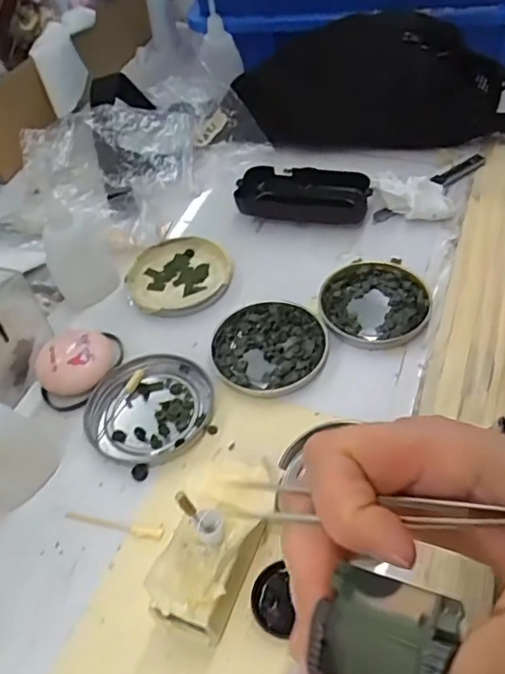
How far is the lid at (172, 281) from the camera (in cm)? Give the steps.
Endpoints: (126, 275), (232, 275)
True size ≈ 8.2 cm
Size in pixels = 232 - 126 = 106 px
Focal length ≈ 560 px
Depth = focal length * true size / size in pixels = 560 * 8.2 / 106 = 43.3 cm
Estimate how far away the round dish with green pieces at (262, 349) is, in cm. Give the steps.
Endpoints: (210, 349), (328, 349)
True size ≈ 8.1 cm
Size in pixels = 328 - 210 = 118 px
Depth = focal length * true size / size in pixels = 560 * 8.1 / 118 = 38.4 cm
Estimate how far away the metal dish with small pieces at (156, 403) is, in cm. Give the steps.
Endpoints: (84, 409), (213, 409)
True size ≈ 8.2 cm
Size in pixels = 213 - 84 = 129 px
Depth = focal length * true size / size in pixels = 560 * 8.2 / 129 = 35.6 cm
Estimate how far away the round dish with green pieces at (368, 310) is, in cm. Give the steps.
Endpoints: (318, 305), (431, 305)
True size ≈ 8.1 cm
Size in pixels = 431 - 318 = 113 px
Depth = focal length * true size / size in pixels = 560 * 8.1 / 113 = 40.1 cm
